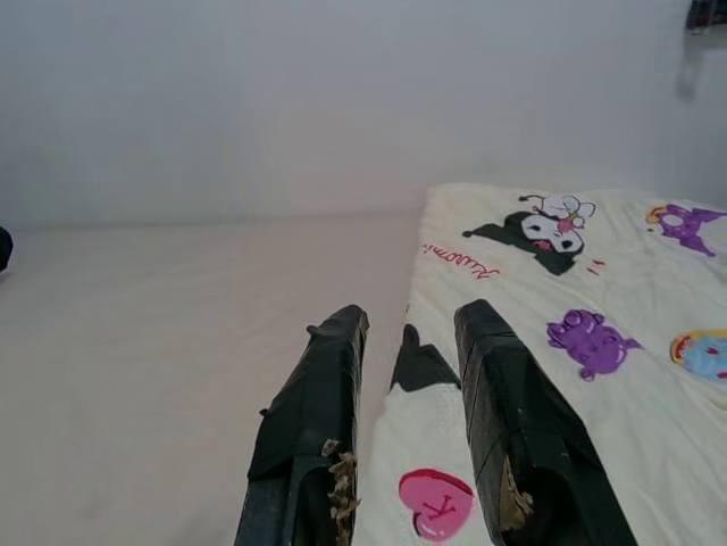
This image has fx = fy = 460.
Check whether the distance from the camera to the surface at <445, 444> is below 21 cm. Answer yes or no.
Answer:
no
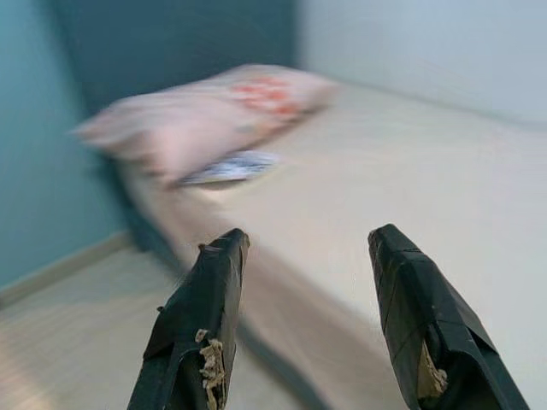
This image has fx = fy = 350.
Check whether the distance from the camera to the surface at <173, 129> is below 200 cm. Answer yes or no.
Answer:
yes
